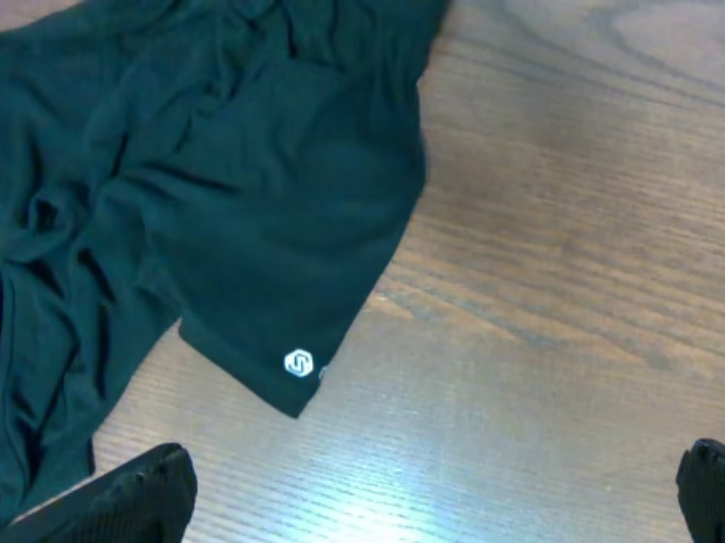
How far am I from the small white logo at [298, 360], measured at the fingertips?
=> 26.3 cm.
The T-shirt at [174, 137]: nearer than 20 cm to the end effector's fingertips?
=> Nope.
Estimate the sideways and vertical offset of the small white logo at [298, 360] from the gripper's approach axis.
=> Left: 9.3 cm and down: 12.2 cm.
